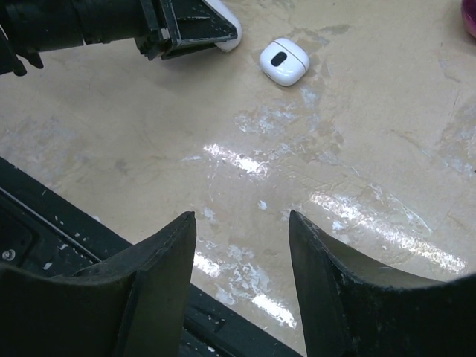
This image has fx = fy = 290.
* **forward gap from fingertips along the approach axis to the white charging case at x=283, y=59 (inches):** 8.7
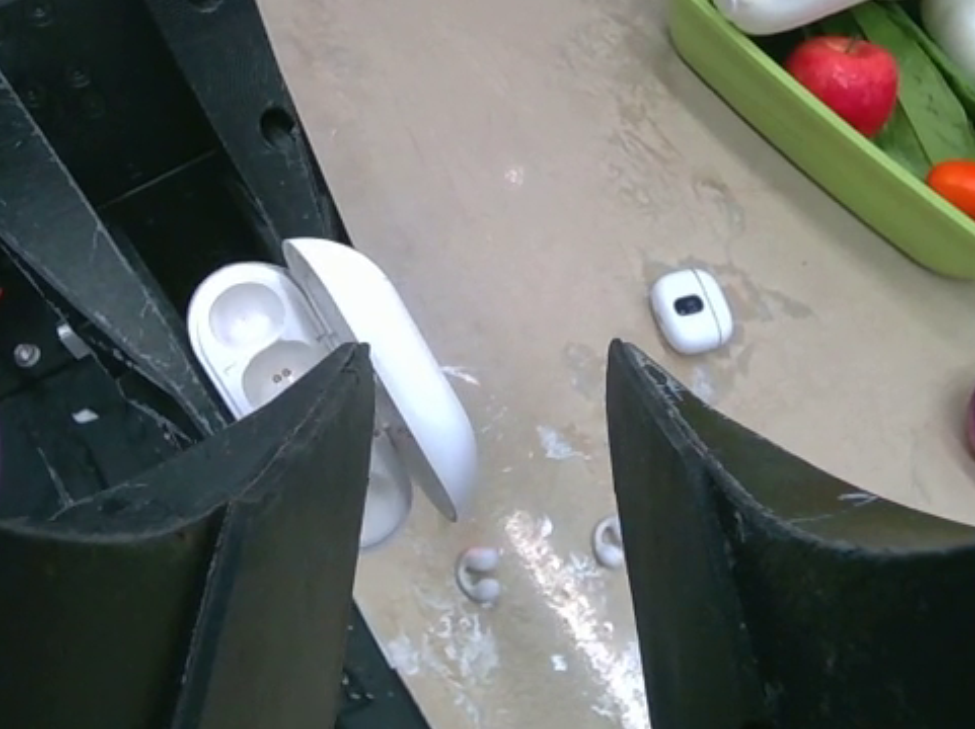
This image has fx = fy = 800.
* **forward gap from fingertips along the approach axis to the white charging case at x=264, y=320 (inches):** 0.5
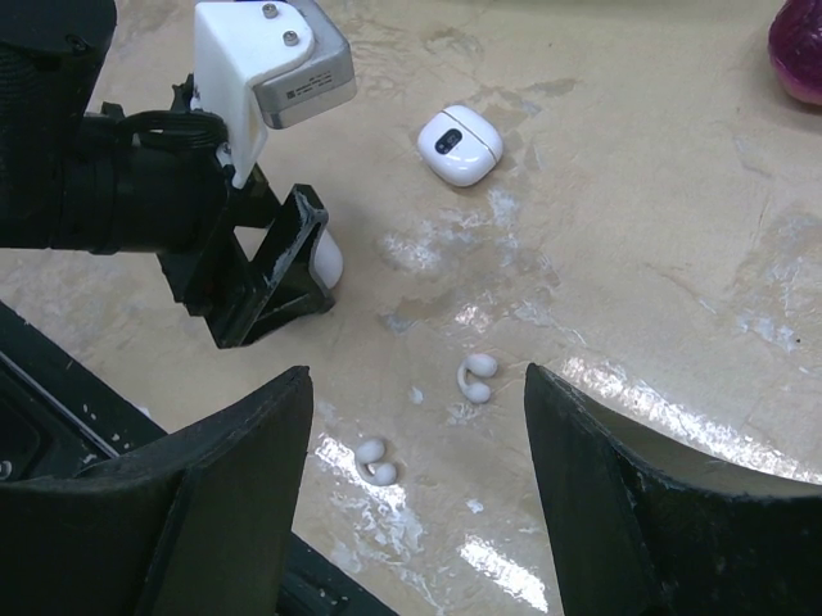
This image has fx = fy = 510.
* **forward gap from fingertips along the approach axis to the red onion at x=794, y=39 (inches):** 7.5
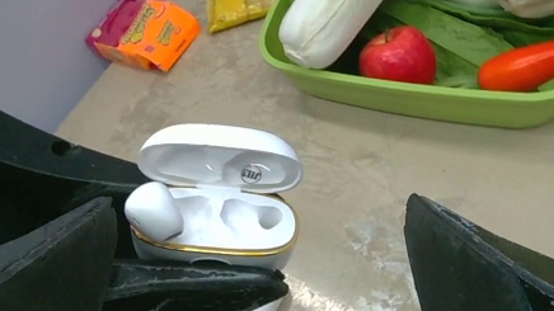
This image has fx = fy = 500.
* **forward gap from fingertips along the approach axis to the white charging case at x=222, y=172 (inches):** 0.7
